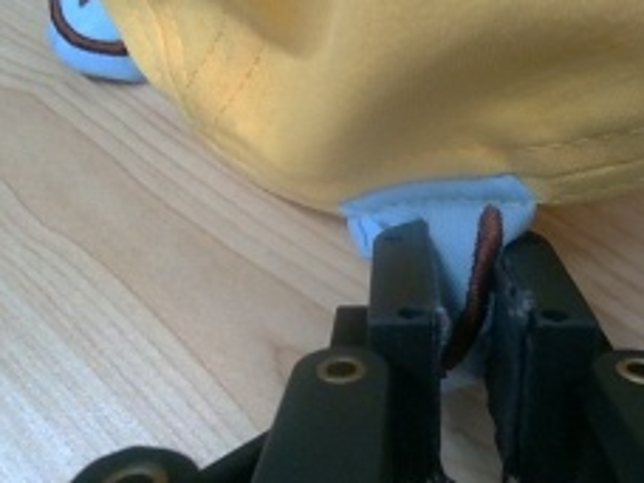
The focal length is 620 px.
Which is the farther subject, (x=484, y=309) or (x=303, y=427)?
(x=484, y=309)

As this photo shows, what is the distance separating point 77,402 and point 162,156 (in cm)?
6.1

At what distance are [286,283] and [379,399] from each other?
68mm

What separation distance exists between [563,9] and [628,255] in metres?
0.061

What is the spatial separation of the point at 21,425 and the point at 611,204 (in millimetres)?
128

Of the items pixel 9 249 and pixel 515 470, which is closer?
pixel 515 470

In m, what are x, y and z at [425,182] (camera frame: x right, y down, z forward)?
(0.016, -0.009, 0.095)

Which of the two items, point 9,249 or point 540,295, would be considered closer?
point 540,295

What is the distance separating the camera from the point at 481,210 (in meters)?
0.092

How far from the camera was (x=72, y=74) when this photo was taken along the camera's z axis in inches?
7.02

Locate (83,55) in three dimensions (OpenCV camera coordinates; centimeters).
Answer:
(-6.1, -4.8, 16.7)

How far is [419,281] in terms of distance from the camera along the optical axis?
0.082m

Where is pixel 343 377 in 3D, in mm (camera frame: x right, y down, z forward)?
(3, 15, 70)

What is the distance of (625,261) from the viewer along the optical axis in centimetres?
11.8

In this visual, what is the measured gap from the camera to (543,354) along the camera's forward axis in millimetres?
72

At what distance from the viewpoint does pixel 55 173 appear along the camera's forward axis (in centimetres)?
16.0

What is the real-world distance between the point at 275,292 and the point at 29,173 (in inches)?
2.96

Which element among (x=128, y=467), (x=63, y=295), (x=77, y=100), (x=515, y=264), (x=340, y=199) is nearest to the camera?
(x=128, y=467)

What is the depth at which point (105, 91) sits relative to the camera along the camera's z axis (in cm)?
17.2

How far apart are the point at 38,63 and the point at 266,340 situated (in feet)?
0.374

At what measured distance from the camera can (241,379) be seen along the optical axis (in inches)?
4.82

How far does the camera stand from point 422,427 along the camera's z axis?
0.253 feet

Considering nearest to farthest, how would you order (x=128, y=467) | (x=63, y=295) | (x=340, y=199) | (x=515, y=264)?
(x=128, y=467) < (x=515, y=264) < (x=340, y=199) < (x=63, y=295)
